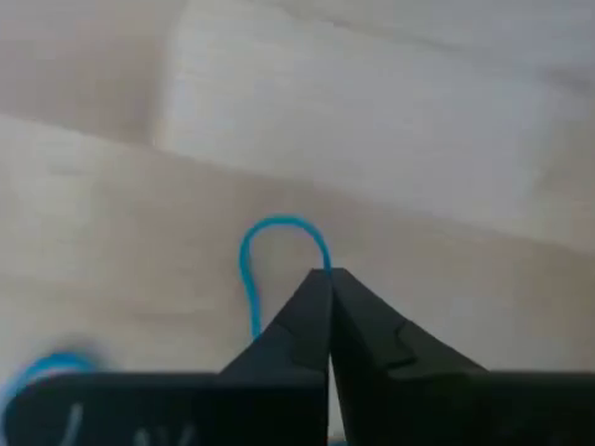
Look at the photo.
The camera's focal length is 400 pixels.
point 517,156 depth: 119mm.
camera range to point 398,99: 114mm.
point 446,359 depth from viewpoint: 61mm.
